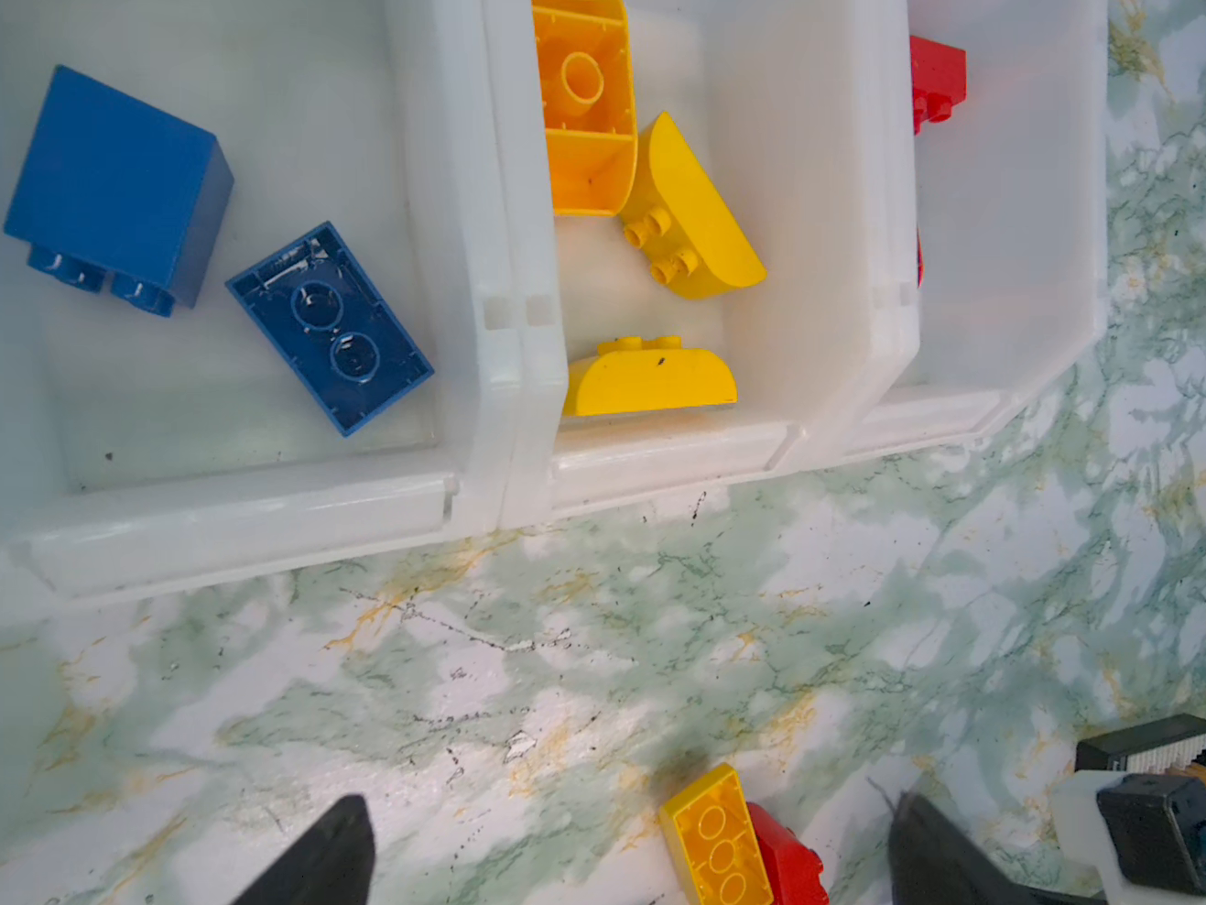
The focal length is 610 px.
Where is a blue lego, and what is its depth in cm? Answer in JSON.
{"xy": [123, 186], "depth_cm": 14.5}
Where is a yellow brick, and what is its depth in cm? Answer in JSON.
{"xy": [709, 831], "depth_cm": 24.9}
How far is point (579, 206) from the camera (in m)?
0.20
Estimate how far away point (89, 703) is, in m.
0.18
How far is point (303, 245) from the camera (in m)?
0.17
